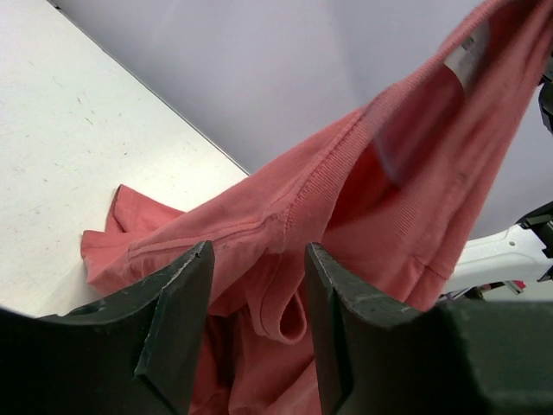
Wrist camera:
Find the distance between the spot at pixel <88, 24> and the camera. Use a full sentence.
The camera sees the spot at pixel <88, 24> at a depth of 26.9 inches.
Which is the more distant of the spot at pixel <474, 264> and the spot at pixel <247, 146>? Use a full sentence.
Looking at the spot at pixel <474, 264> and the spot at pixel <247, 146>, the one further back is the spot at pixel <247, 146>.
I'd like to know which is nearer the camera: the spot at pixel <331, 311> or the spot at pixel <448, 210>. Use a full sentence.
From the camera's viewpoint, the closer of the spot at pixel <331, 311> and the spot at pixel <448, 210> is the spot at pixel <331, 311>.
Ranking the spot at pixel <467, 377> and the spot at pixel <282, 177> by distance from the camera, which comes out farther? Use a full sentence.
Looking at the spot at pixel <467, 377> and the spot at pixel <282, 177>, the one further back is the spot at pixel <282, 177>.
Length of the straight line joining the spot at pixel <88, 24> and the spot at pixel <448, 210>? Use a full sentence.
The distance of the spot at pixel <88, 24> from the spot at pixel <448, 210> is about 31.0 inches.
